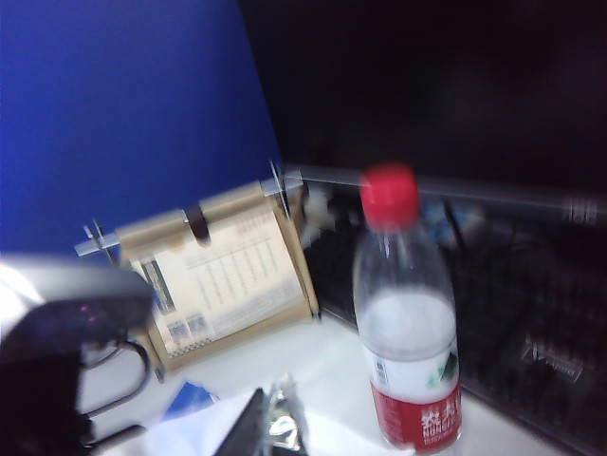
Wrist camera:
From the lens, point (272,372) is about 0.447 m away.
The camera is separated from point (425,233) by 0.253 m.
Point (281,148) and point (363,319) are 0.290 m apart.
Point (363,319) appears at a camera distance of 0.270 m.
